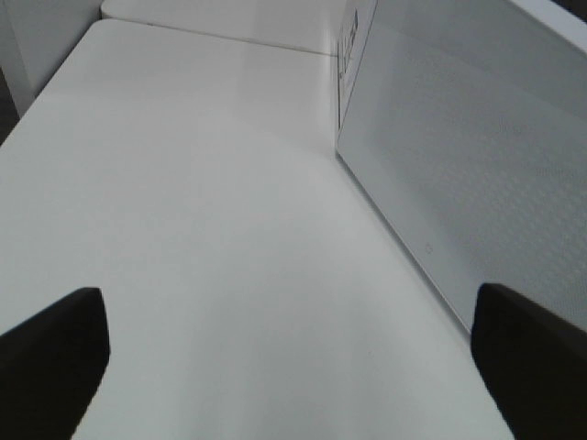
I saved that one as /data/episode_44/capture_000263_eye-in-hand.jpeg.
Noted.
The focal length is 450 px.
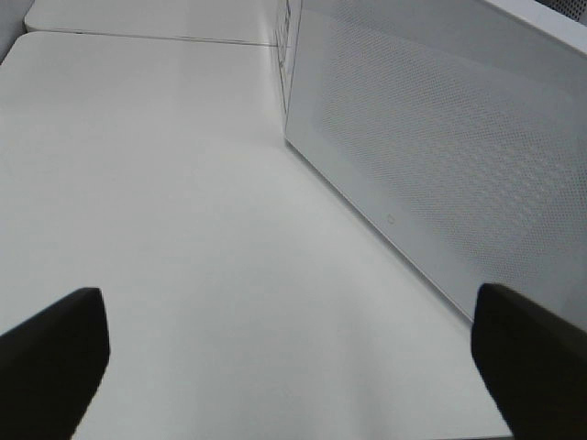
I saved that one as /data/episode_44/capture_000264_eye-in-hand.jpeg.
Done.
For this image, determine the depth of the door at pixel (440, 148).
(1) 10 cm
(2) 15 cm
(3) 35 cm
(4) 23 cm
3
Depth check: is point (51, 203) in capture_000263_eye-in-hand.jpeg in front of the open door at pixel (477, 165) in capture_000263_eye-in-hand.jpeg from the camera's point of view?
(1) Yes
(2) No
2
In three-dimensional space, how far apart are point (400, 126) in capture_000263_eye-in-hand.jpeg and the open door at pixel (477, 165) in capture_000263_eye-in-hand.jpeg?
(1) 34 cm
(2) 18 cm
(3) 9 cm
3
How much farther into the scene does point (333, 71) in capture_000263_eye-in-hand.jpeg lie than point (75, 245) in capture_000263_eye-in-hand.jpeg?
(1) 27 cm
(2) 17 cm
1
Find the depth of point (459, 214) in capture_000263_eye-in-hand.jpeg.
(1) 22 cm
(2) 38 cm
2
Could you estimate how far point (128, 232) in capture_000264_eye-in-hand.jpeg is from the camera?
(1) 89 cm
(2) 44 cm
2
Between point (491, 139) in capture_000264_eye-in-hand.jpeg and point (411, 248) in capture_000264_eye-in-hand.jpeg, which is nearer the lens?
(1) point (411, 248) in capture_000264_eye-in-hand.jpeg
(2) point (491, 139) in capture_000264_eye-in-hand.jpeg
2
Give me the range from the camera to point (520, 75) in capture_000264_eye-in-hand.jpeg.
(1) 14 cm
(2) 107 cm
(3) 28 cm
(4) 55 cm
3
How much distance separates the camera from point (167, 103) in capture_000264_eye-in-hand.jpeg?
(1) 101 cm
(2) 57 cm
2
